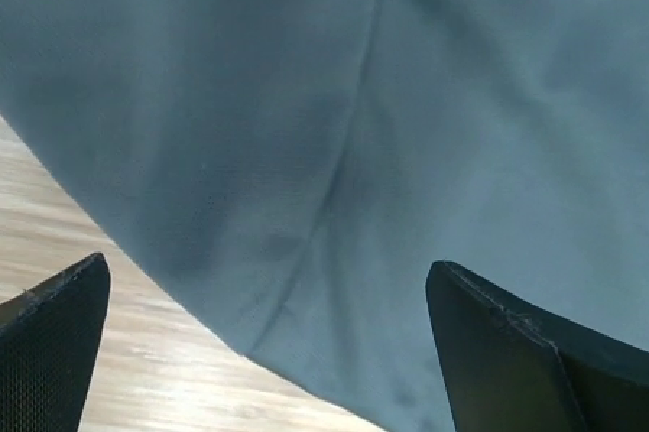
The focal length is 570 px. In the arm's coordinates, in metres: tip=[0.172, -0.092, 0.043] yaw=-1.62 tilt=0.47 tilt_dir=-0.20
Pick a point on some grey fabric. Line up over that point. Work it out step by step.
Grey fabric: at (314, 77)
Going straight down, the gripper lands at: (264, 215)
Error right in the picture ≈ 0.015 m
Error up in the picture ≈ 0.045 m
Picture right, in the arm's axes = (cos(yaw), sin(yaw)) = (cos(-1.62), sin(-1.62)) = (-0.049, -0.999)
Picture up, in the arm's axes = (-sin(yaw), cos(yaw)) = (0.999, -0.049)
Move = error right × picture right + error up × picture up = 0.015 × (-0.049, -0.999) + 0.045 × (0.999, -0.049) = (0.044, -0.017) m
Target = tip + move = (0.172, -0.092) + (0.044, -0.017) = (0.216, -0.109) m
Length of the move = √(0.044² + (-0.017)²) = 0.047 m
Already lined up (within 0.02 m)? 0.047 ≥ 0.02, so no
